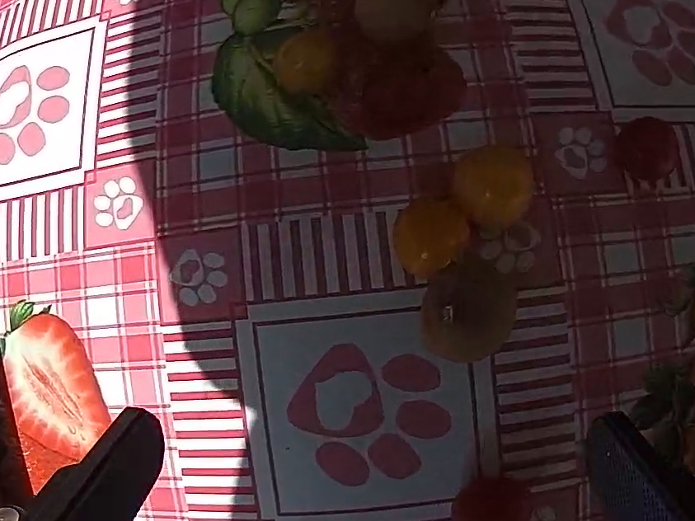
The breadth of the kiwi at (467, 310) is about 1.0 inches.
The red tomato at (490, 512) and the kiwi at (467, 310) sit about 2.3 inches from each other.
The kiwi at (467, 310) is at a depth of 5.1 inches.
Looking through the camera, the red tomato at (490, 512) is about 5.1 inches away.
